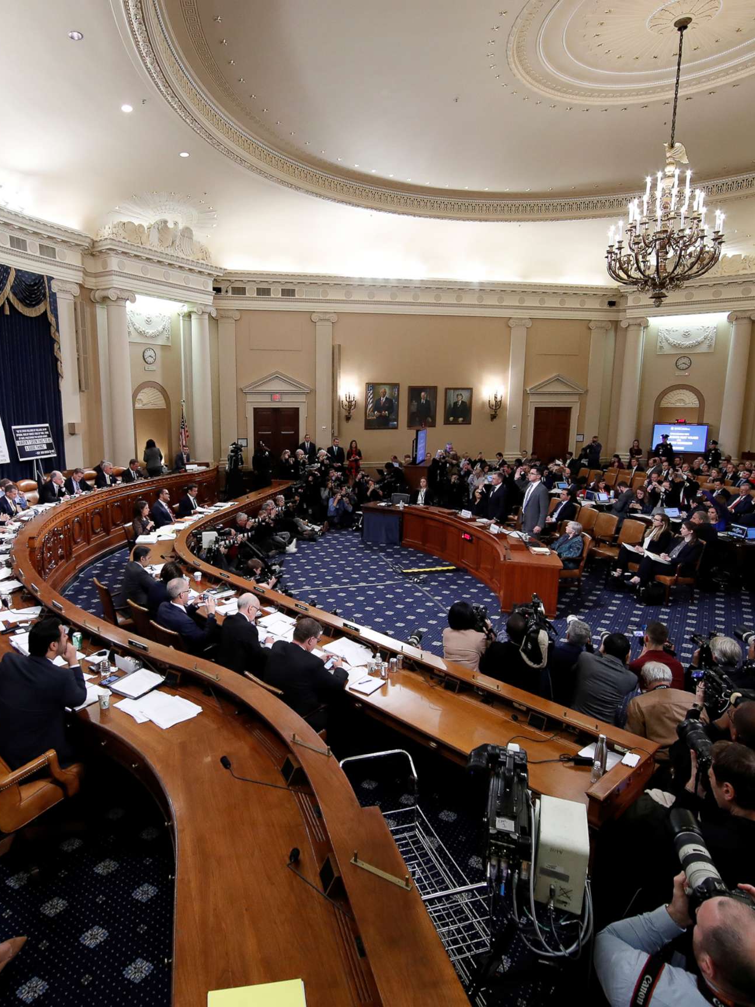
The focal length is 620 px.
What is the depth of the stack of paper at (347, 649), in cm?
423.8
